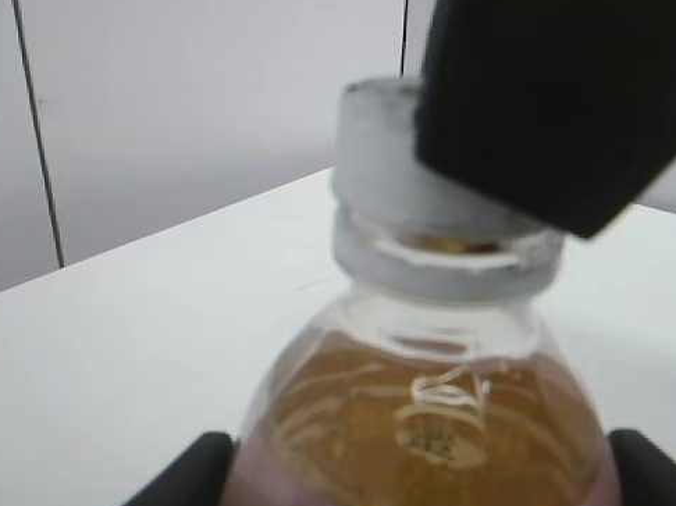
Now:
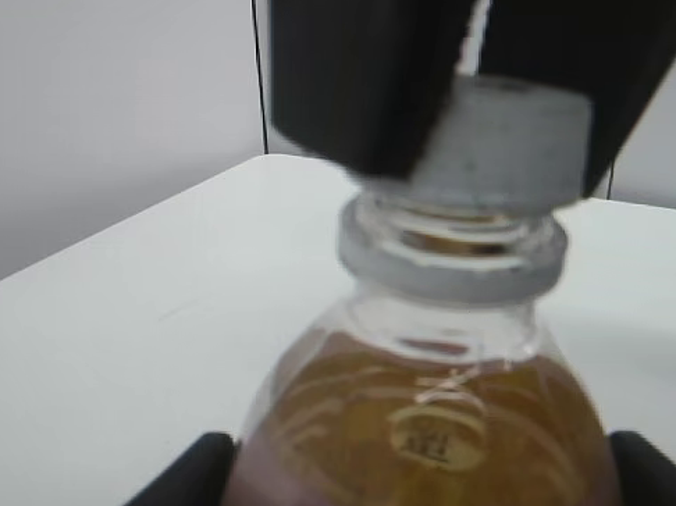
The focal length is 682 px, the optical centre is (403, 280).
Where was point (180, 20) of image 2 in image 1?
[336, 6]
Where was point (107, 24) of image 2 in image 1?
[271, 4]
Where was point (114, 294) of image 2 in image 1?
[249, 262]
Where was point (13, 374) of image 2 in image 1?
[156, 325]
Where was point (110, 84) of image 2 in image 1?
[265, 62]
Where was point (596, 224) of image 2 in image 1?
out of view
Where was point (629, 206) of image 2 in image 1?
out of view
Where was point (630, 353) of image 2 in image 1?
out of view
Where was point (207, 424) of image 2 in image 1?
hidden
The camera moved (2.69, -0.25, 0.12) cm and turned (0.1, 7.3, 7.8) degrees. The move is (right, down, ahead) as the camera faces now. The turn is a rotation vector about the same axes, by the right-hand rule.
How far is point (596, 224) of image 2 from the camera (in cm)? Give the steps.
In image 1: out of view, so can't triangulate
Depth ~ 59.8 cm
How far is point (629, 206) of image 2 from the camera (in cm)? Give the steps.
In image 1: out of view, so can't triangulate
Depth ~ 63.8 cm
